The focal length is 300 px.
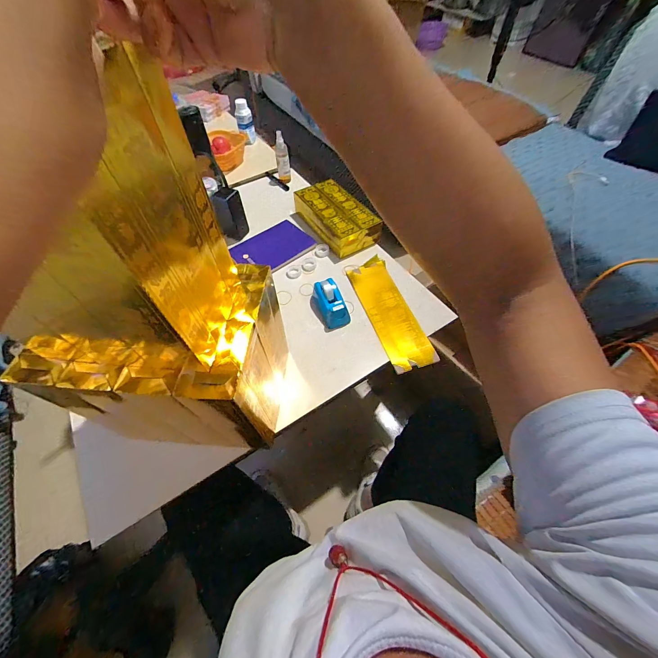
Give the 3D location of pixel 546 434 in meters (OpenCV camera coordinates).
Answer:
(0.126, 0.061, 0.172)

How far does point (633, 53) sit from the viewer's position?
46.34 inches

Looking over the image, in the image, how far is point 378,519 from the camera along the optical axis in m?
0.287

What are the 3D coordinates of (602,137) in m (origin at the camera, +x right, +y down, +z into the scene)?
(1.141, -0.796, 1.240)

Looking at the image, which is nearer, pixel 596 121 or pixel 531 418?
pixel 531 418

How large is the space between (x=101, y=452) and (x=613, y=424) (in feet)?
2.328

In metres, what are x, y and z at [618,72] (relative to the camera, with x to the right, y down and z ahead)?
(1.158, -1.027, 1.191)

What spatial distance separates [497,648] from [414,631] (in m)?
0.039

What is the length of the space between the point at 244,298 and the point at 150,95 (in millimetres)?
227

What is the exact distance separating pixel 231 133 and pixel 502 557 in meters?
1.351

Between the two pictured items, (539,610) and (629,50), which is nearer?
(539,610)

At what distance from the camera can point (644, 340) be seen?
0.876m

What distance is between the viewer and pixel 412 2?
5.572 ft

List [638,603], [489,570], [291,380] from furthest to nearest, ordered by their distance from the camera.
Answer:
[291,380] > [489,570] > [638,603]

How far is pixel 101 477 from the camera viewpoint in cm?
52.6

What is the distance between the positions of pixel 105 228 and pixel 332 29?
0.172 metres

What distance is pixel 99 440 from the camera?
0.554m

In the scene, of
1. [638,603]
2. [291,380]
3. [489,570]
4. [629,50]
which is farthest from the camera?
[629,50]

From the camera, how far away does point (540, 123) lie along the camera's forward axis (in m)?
1.418

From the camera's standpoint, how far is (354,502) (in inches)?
33.88

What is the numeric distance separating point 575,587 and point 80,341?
489 millimetres

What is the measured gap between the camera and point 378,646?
0.157 metres

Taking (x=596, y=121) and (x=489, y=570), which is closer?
(x=489, y=570)
